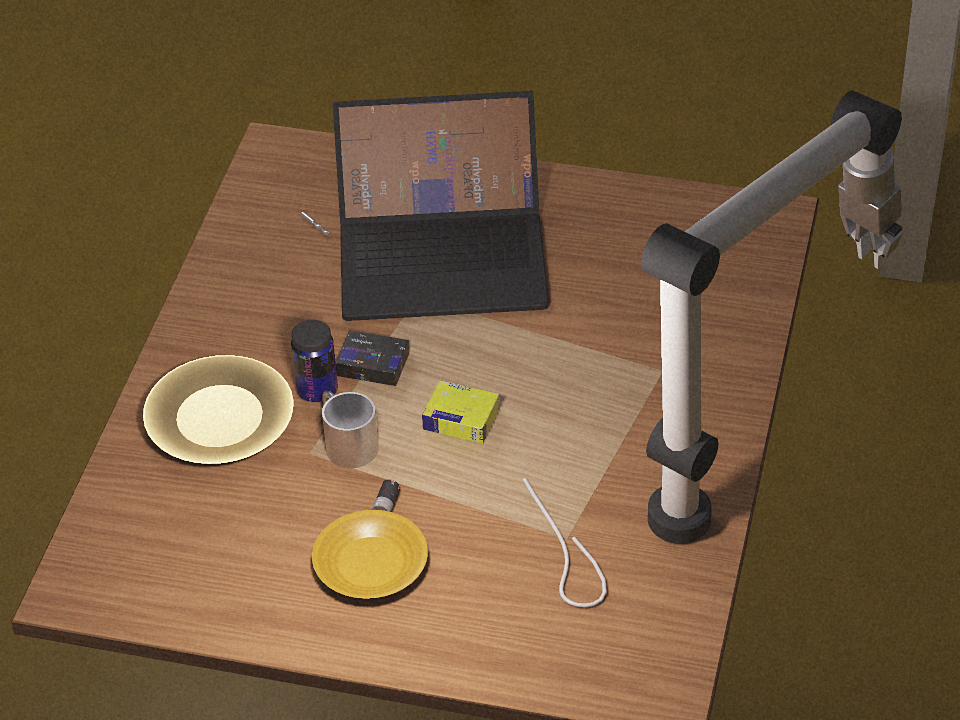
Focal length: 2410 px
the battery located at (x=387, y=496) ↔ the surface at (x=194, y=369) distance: 0.39 meters
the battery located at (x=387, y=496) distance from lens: 3.30 meters
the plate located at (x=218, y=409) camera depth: 3.45 meters
